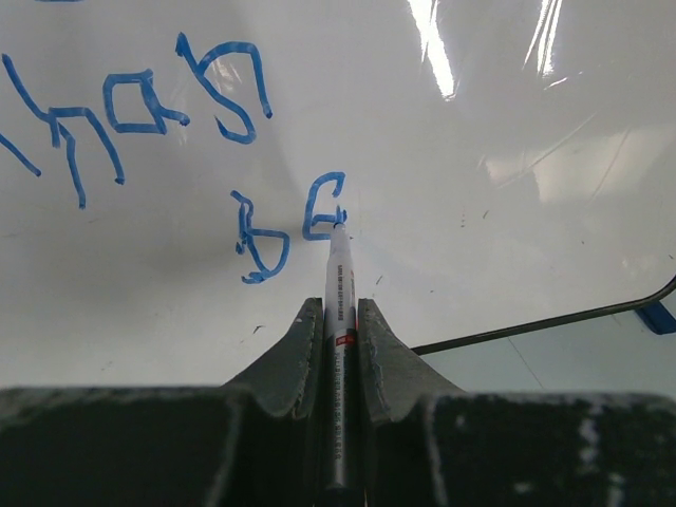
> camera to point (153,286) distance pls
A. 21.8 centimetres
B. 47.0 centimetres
A
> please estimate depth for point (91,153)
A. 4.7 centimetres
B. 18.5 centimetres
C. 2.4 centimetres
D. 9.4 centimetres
B
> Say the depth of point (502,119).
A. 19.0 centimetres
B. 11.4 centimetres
A
